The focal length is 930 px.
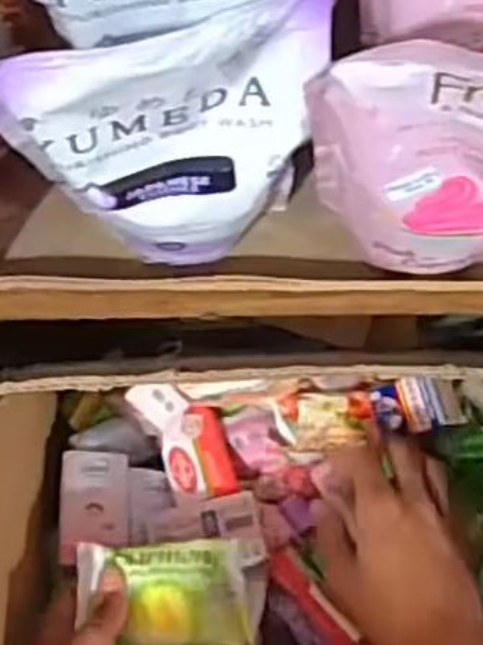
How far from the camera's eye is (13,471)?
2.196 ft

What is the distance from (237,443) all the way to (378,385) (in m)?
0.120

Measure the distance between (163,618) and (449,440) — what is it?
0.812ft

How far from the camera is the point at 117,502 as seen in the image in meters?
0.714

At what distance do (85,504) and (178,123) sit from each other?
1.360 feet

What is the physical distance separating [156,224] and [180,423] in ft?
1.178

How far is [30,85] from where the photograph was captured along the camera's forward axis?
303mm

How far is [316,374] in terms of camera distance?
2.462 ft

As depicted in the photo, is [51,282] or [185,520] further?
[185,520]

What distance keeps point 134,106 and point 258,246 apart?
162 mm

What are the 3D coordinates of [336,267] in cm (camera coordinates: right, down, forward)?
(4.8, -2.8, 47.7)

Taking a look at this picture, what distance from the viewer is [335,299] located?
48.4 cm

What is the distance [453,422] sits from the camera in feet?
2.337

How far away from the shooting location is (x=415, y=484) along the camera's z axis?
2.004ft

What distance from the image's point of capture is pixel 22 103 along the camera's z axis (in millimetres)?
311

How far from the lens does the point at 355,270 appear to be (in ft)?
1.571

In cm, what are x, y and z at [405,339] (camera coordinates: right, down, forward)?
(10.9, 1.0, 63.4)

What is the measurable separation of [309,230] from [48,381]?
0.160 metres

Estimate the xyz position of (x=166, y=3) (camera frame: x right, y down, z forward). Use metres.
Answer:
(-0.030, -0.130, 0.366)
